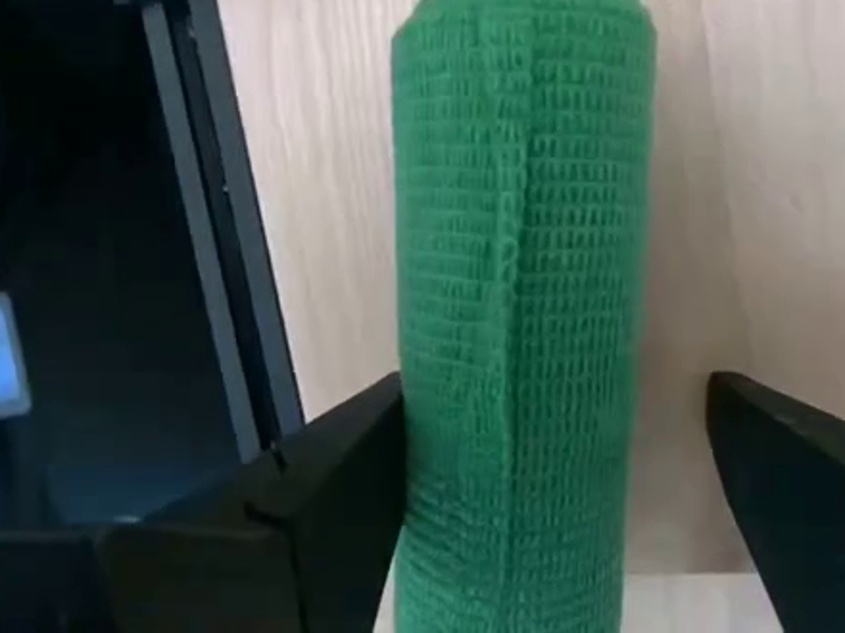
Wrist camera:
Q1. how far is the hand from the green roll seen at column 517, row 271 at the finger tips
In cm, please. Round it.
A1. 4

